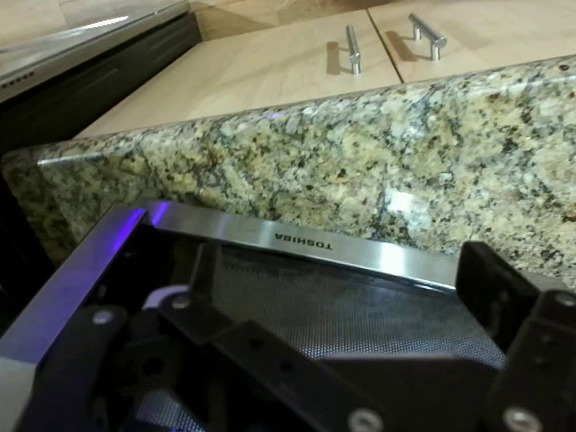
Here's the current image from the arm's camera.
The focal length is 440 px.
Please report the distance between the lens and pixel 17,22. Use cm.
Its depth is about 119.4 cm.
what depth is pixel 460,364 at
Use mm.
Somewhere near 98 mm.
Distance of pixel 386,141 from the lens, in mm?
Pixel 386,141 sits about 378 mm away.
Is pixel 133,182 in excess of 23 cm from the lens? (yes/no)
Yes
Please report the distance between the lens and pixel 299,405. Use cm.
Roughly 7.4 cm.
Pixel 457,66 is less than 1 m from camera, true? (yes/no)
Yes
